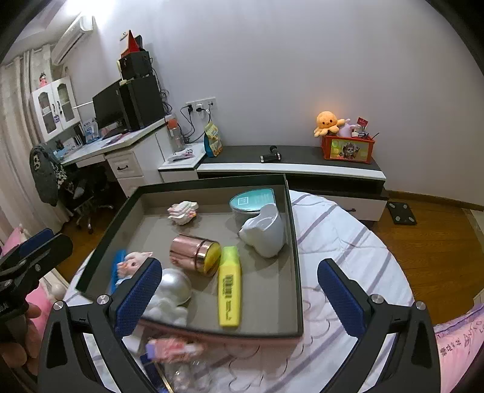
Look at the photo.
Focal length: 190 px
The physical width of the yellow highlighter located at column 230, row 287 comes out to 2.6 centimeters.
